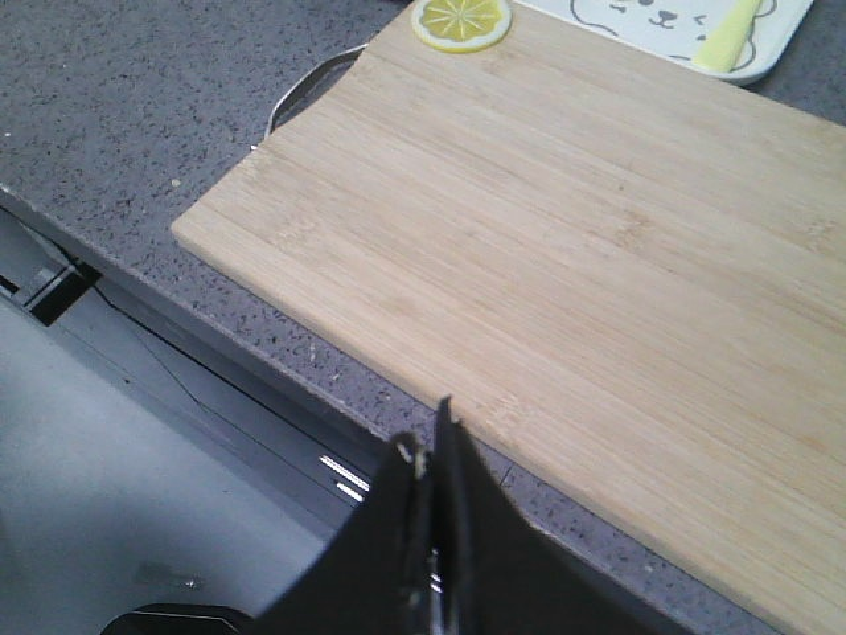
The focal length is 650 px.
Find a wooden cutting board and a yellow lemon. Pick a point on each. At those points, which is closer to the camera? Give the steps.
Wooden cutting board: at (559, 230), depth ≈ 30.9 cm
Yellow lemon: at (451, 25), depth ≈ 38.1 cm
Depths: 30.9 < 38.1
Closer to the camera: wooden cutting board
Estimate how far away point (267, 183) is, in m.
0.330
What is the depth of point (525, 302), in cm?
28.9
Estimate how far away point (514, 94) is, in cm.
35.7
